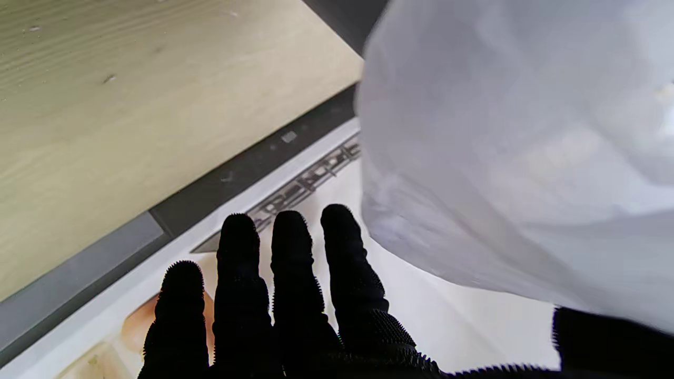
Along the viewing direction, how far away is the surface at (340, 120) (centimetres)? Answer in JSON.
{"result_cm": 58.3}
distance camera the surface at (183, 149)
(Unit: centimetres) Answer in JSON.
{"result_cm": 40.1}
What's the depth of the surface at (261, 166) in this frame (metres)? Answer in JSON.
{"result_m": 0.509}
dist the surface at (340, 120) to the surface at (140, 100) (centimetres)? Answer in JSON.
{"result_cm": 36.7}
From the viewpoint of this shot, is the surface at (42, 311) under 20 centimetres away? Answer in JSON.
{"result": false}
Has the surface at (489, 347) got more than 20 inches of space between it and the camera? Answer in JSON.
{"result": false}
